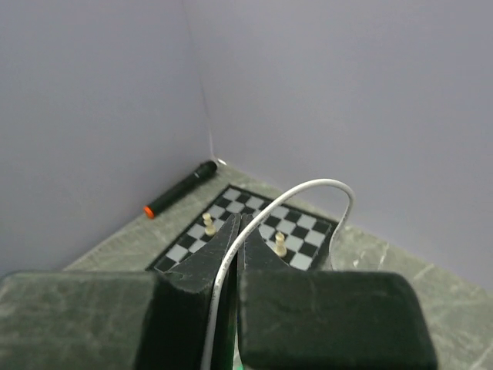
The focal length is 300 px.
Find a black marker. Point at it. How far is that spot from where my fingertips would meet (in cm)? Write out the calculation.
Where the fingertips would meet: at (241, 221), depth ≈ 14.9 cm
Black marker: at (206, 169), depth ≈ 86.9 cm
Forward = object depth - fingertip depth = 86.9 - 14.9 = 72.0 cm
Right of the fingertips ≈ -12.7 cm
Down from the fingertips ≈ -5.7 cm
Distance = √(forward² + right² + down²) = √(72.0² + (-12.7)² + (-5.7)²) = 73.3 cm
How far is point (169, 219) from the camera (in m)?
0.783
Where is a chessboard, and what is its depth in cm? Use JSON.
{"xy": [306, 231], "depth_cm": 68.5}
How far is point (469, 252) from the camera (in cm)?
54.9
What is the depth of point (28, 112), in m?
0.560
